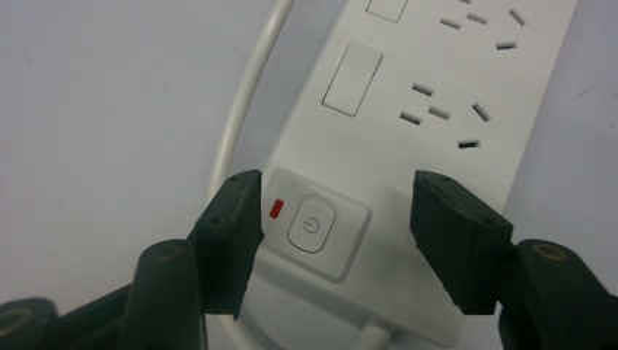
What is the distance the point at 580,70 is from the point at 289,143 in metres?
0.14

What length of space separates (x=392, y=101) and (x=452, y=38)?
36 mm

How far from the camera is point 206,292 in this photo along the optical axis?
6.9 centimetres

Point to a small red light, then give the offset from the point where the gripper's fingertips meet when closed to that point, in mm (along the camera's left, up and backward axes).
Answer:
(277, 210), offset (20, -4, 0)

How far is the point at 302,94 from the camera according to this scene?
4.81 inches

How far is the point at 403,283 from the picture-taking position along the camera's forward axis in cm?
10.8

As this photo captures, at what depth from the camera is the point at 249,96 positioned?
126mm

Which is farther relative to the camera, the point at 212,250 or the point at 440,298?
the point at 440,298

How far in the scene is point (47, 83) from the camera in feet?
0.51

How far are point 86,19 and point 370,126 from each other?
15.5 centimetres

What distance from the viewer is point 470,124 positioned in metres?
0.12

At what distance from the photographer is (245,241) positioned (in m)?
0.08

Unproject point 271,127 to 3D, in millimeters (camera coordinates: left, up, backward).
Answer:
(16, 22, -146)

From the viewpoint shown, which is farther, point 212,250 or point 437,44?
point 437,44

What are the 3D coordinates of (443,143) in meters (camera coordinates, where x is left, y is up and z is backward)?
(-0.050, 0.012, -0.116)

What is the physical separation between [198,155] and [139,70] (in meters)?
0.05

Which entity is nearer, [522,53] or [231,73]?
[522,53]

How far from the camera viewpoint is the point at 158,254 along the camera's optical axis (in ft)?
0.22
